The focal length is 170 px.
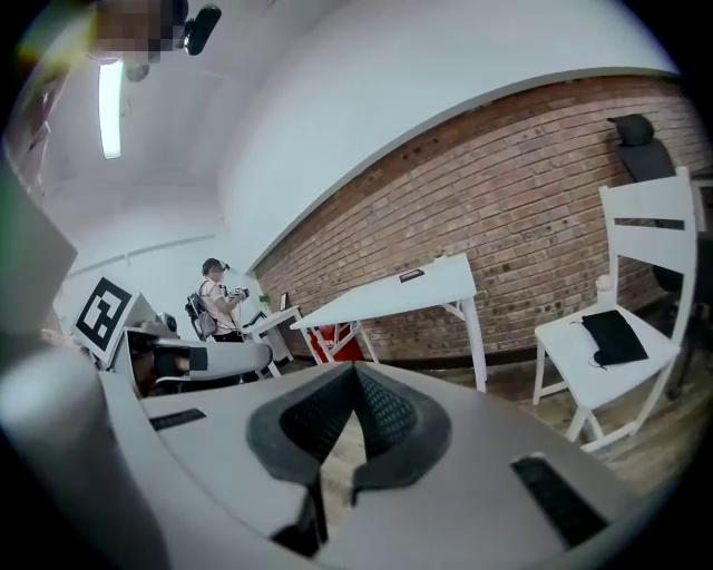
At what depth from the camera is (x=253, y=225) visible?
5.302 feet

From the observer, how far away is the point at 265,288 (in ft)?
6.961

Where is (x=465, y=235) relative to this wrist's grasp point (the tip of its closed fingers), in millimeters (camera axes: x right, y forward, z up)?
(566, 673, 292)

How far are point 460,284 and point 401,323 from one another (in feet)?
2.652

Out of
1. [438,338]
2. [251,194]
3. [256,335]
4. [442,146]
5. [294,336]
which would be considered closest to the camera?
[442,146]

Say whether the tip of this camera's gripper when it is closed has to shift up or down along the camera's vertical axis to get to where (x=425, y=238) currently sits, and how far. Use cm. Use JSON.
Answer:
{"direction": "up", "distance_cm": 29.2}

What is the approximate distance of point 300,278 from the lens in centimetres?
161.8

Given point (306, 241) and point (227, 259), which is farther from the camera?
point (227, 259)

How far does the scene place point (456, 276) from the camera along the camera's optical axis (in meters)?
0.464

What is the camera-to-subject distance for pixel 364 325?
4.350 feet

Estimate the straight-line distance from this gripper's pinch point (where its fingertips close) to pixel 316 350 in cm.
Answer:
158.0

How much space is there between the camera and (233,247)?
82.70 inches

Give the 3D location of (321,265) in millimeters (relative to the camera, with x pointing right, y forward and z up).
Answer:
(-312, 1406, 132)

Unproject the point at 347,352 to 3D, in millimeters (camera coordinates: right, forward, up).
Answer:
(-91, 1319, -587)

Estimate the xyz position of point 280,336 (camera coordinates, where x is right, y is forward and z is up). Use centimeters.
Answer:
(-113.9, 226.7, -81.7)

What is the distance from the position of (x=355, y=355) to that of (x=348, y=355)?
3.35 inches

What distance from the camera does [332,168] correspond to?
36.74 inches

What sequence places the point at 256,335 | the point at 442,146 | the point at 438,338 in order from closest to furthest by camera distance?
the point at 442,146 < the point at 438,338 < the point at 256,335

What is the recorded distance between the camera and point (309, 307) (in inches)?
65.75

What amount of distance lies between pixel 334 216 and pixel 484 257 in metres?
1.000

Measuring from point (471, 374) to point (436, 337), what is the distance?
13.12 inches

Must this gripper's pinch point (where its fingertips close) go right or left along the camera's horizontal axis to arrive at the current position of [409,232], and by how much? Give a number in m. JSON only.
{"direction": "right", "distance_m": 0.307}

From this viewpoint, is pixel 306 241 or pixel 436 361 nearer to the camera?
pixel 436 361

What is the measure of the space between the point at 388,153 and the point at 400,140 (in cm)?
14.3

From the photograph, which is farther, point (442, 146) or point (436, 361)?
point (436, 361)

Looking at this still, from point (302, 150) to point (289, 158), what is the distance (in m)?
0.165

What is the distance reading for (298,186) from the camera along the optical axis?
112.3 cm
